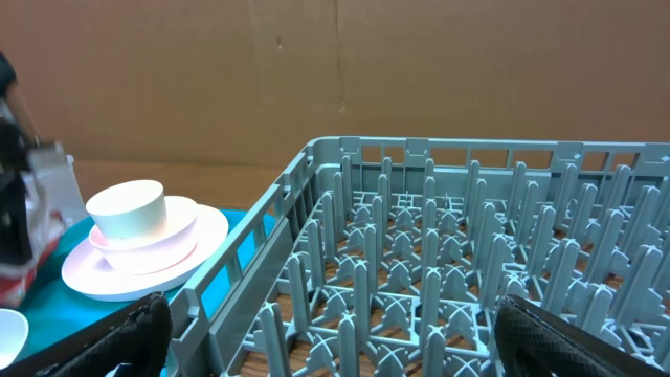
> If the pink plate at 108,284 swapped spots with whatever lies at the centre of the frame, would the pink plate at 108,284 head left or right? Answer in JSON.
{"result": "right"}
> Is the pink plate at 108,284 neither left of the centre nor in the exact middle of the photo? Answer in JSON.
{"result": "no"}
